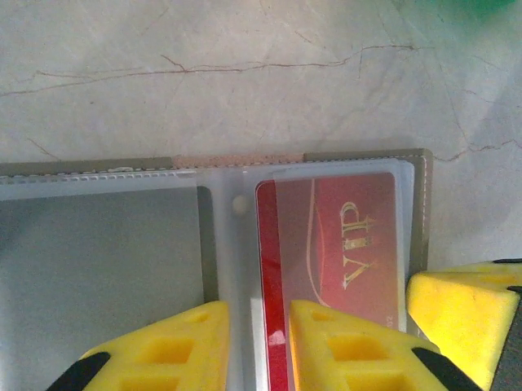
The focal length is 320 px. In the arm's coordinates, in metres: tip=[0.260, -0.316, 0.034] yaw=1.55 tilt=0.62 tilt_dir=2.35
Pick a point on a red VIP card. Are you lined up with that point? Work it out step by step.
Red VIP card: pixel (329, 228)
Spot straight below the gripper: (247, 308)
Error right in the image: about 0.030 m
Error up in the image: about 0.024 m
Image right, in the arm's axes = (cos(yaw), sin(yaw)) = (cos(1.55), sin(1.55)) = (0.021, 1.000)
Image up, in the arm's axes = (-sin(yaw), cos(yaw)) = (-1.000, 0.021)
Move = error right * image right + error up * image up = 0.030 * (0.021, 1.000) + 0.024 * (-1.000, 0.021) = (-0.023, 0.031) m
Target = tip + move = (0.260, -0.316) + (-0.023, 0.031) = (0.237, -0.285) m
Length of the move = sqrt((-0.023)^2 + 0.031^2) = 0.039 m
Lined up (within 0.02 m)? 0.039 >= 0.02, so no
